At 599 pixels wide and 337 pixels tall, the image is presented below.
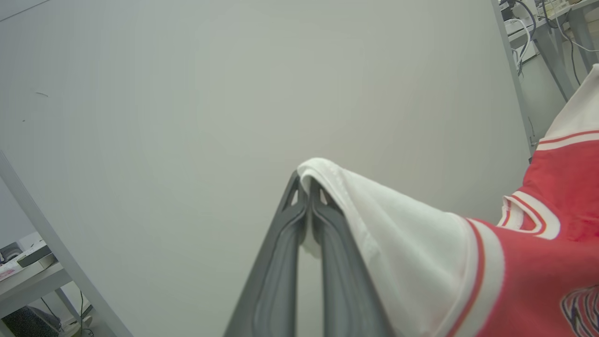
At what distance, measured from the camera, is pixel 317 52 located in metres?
0.452

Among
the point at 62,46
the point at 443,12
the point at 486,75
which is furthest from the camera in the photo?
the point at 486,75

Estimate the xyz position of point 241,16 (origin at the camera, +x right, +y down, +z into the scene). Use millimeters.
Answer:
(-107, -265, 410)

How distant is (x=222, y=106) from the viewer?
41.6cm

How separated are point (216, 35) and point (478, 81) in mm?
626

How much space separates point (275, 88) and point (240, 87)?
0.065 metres

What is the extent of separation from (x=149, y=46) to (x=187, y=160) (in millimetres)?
206

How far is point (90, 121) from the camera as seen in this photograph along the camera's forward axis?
372 millimetres

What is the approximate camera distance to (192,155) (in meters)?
0.411

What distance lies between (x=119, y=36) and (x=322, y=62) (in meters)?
0.361

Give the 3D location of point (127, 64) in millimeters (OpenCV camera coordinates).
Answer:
(-293, -165, 377)

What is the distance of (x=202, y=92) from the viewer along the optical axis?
407 millimetres

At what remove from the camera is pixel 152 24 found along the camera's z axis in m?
0.380

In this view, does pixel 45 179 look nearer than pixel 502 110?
Yes

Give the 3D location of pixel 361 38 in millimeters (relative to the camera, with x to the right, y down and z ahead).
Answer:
(130, -258, 475)

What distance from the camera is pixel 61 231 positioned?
0.367 metres

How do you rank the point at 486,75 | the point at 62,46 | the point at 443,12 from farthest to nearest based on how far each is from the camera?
1. the point at 486,75
2. the point at 443,12
3. the point at 62,46

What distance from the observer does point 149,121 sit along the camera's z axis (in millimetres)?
391

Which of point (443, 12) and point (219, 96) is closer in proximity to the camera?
point (219, 96)

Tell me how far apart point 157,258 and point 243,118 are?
0.979 ft

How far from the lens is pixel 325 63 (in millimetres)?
459

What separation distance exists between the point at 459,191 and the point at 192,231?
2.070 feet
